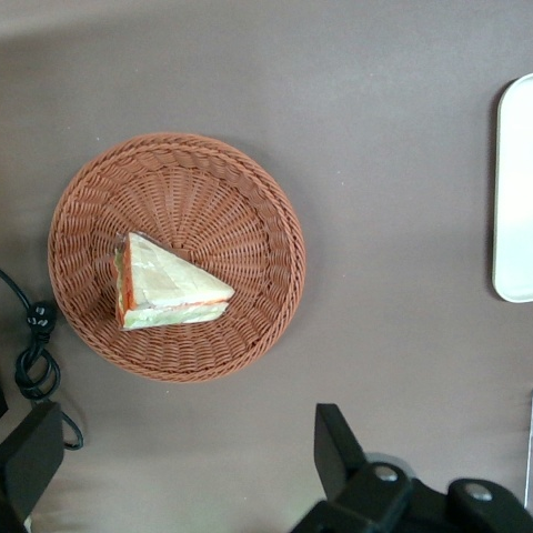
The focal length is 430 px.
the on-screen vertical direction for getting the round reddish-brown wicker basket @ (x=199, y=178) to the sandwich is down
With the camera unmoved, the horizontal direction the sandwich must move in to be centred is right.
